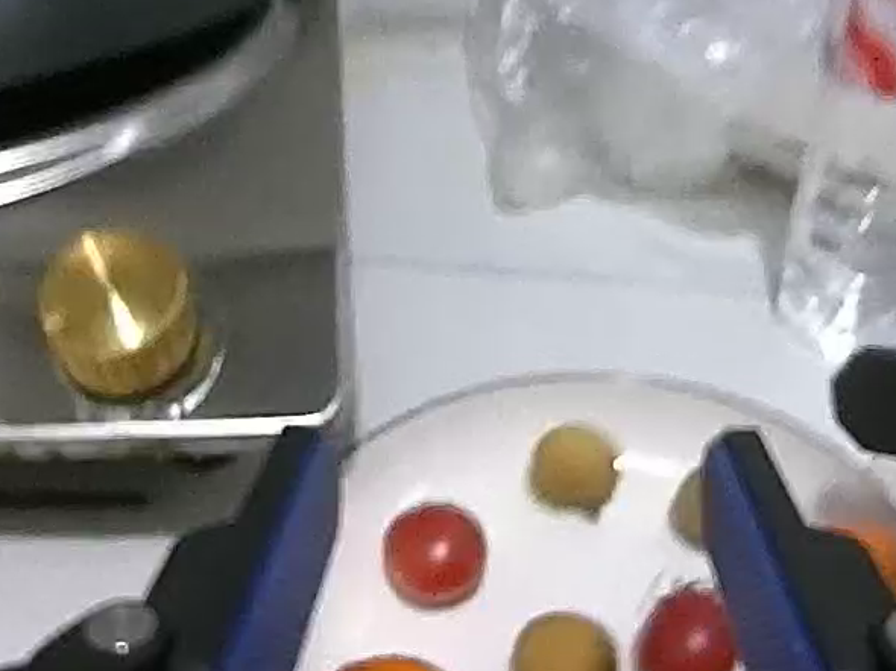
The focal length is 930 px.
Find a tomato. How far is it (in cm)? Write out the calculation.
Location: (429, 544)
Endpoints: (384, 555), (485, 555)
Size in pixels = 485 - 384 = 101 px
Physical size ≈ 2.7 cm
Depth = focal length × physical size / size in pixels = 930 × 2.7 / 101 = 24.9 cm
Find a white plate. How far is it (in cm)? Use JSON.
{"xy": [462, 448], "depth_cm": 26.8}
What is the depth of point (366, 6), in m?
0.623
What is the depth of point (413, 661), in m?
0.190
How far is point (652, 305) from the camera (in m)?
0.374
